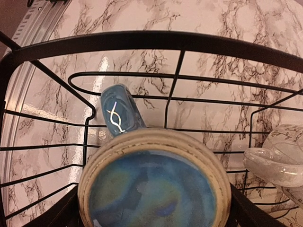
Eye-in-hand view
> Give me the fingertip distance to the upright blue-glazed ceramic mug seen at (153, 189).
I estimate 0.026m.
